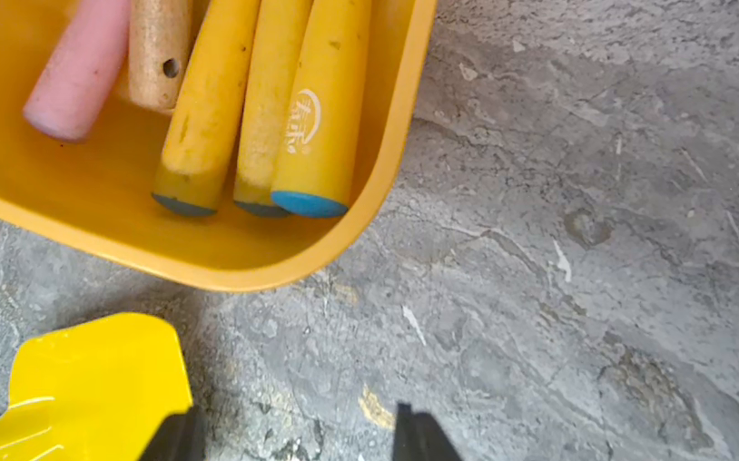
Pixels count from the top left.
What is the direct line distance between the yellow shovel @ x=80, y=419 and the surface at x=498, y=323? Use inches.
6.5 inches
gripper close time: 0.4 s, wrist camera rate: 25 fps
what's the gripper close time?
the gripper close time is 0.4 s.
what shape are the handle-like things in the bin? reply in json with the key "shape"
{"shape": "cylindrical"}
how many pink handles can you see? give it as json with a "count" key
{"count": 1}
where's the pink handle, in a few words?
in the yellow-orange bin
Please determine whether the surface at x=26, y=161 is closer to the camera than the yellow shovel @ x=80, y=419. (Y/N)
Y
